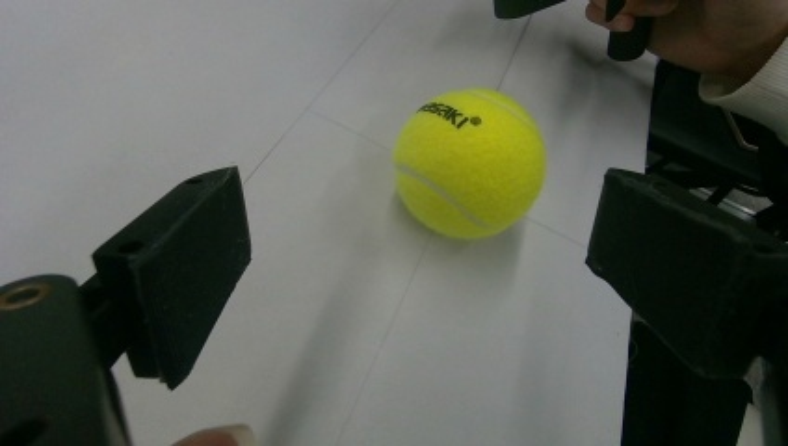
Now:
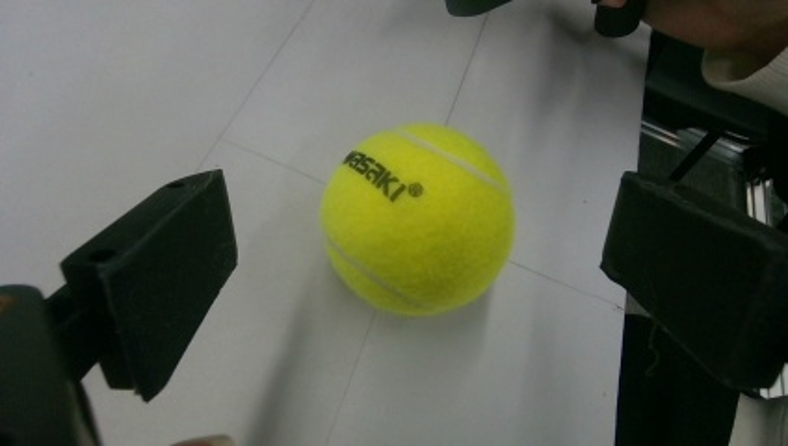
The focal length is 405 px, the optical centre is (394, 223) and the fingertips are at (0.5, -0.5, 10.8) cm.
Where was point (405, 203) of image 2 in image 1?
[468, 129]
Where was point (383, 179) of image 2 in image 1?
[451, 114]
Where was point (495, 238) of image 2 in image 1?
[532, 165]
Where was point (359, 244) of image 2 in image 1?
[430, 161]
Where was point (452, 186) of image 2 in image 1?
[502, 121]
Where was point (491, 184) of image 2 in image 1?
[529, 126]
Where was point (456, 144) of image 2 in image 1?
[504, 98]
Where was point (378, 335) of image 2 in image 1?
[430, 260]
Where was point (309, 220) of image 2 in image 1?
[376, 173]
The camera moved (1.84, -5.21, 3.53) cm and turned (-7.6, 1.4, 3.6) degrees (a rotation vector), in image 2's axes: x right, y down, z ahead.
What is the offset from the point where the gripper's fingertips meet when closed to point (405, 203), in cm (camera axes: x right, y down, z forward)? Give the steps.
Same point in image 1: (468, 129)
Lens distortion: small
Without the rotation = (468, 129) rotated by (7.6, -1.4, -3.6) degrees = (453, 66)
Disparity in y = 66 - 203 = -137 px
Pixels from centre = 66 - 223 = -157 px
Depth = (focal length · move down - pixels from centre · move ahead) / disparity = (405 · (-5.21) - (-157) · 3.53) / (-137) = (-2110.05 - (-554.21)) / (-137) = -1555.84 / (-137) = 11.4 cm
Right of the camera = (x - centre x) · depth / focal length = (405 - 394) · 11.4 / 405 = 0.3 cm
Down from the camera = (y - centre y) · depth / focal length = (203 - 223) · 11.4 / 405 = -0.6 cm
From the fingertips = (right, down, depth) - fingertips = (0.3, -0.6, 11.4) - (0.5, -0.5, 10.8) = (-0.2, -0.1, 0.6) cm
Is that point where the fingertips would close? maybe
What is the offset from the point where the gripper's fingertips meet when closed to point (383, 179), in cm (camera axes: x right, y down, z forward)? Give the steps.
Same point in image 1: (451, 114)
Lens distortion: small
Without the rotation = (451, 114) rotated by (7.6, -1.4, -3.6) degrees = (434, 51)
Disparity in y = 51 - 179 = -128 px
Pixels from centre = 51 - 223 = -172 px
Depth = (focal length · move down - pixels from centre · move ahead) / disparity = (405 · (-5.21) - (-172) · 3.53) / (-128) = (-2110.05 - (-607.16)) / (-128) = -1502.89 / (-128) = 11.7 cm
Right of the camera = (x - centre x) · depth / focal length = (383 - 394) · 11.7 / 405 = -0.3 cm
Down from the camera = (y - centre y) · depth / focal length = (179 - 223) · 11.7 / 405 = -1.3 cm
From the fingertips = (right, down, depth) - fingertips = (-0.3, -1.3, 11.7) - (0.5, -0.5, 10.8) = (-0.8, -0.8, 0.9) cm
Is that point where the fingertips would close? maybe
